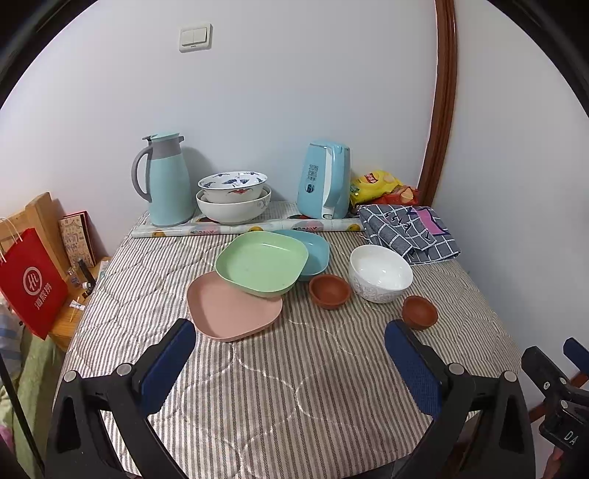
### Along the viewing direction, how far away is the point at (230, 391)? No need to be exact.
247 mm

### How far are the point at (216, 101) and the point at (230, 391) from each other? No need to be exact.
664 mm

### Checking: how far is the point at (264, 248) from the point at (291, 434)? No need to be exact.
316 mm

